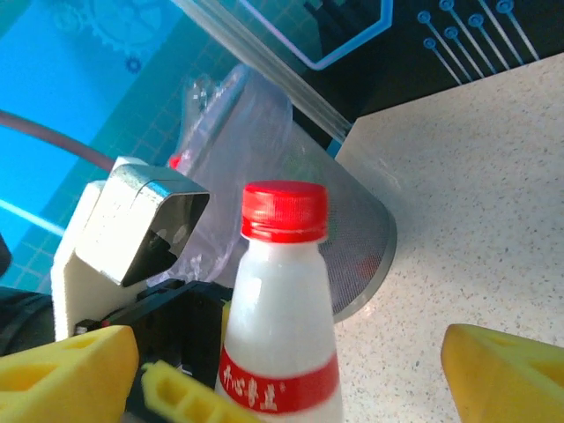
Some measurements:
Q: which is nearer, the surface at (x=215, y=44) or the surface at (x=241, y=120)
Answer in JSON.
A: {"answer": "surface at (x=241, y=120)"}
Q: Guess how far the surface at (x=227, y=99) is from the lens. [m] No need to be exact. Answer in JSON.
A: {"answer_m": 0.34}
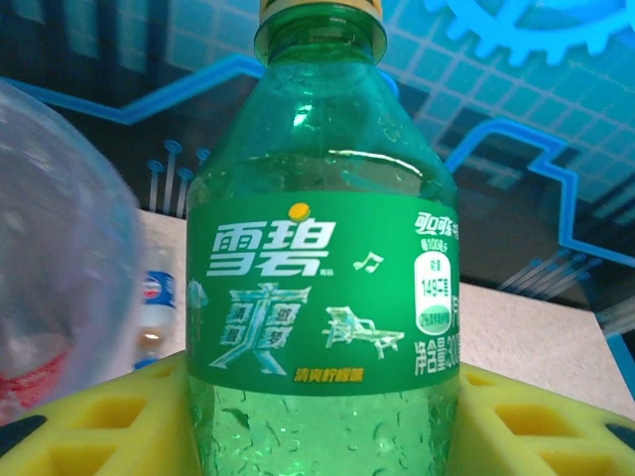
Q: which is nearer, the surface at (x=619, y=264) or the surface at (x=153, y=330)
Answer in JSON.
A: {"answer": "surface at (x=153, y=330)"}
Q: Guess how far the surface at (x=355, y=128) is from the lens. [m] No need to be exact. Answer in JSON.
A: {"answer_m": 0.07}
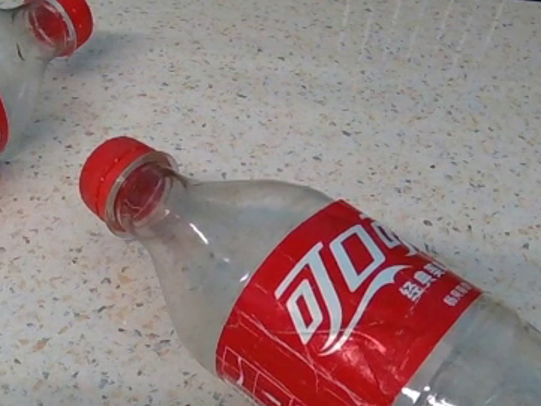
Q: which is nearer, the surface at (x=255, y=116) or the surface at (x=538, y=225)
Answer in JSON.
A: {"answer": "surface at (x=538, y=225)"}
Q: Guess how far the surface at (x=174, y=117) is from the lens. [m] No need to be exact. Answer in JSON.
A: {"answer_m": 0.29}
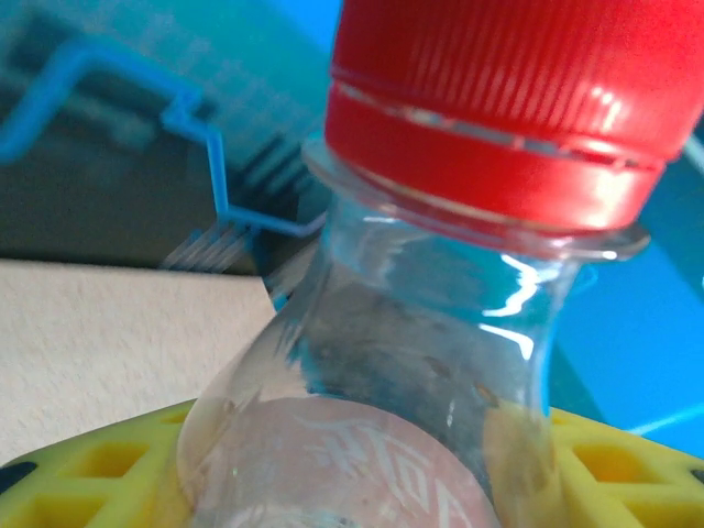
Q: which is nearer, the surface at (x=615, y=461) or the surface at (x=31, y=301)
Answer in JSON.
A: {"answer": "surface at (x=615, y=461)"}
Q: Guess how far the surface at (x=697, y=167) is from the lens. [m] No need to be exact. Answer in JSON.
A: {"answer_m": 0.58}
